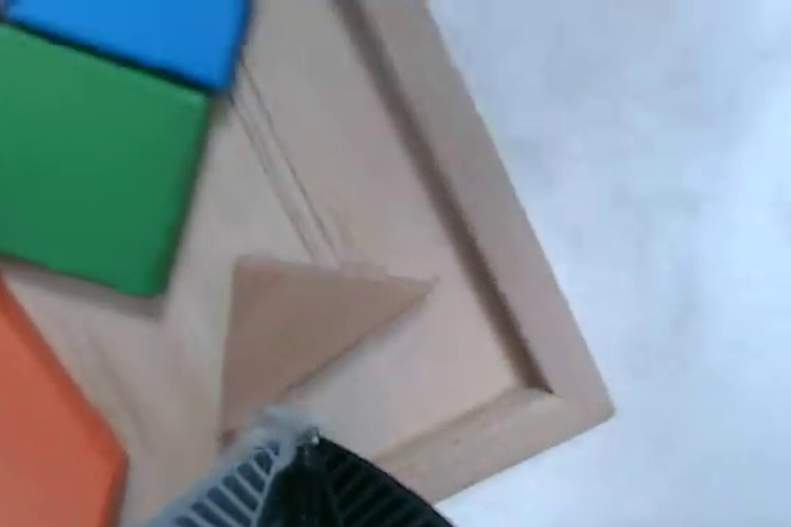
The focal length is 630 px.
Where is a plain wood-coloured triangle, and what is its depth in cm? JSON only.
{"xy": [314, 316], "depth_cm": 12.3}
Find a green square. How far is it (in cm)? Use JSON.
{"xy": [73, 156], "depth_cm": 10.9}
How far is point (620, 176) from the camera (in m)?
0.121
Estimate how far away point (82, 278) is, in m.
0.115
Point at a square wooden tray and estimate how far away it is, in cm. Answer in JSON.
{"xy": [509, 301], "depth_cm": 12.4}
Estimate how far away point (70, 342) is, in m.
0.123
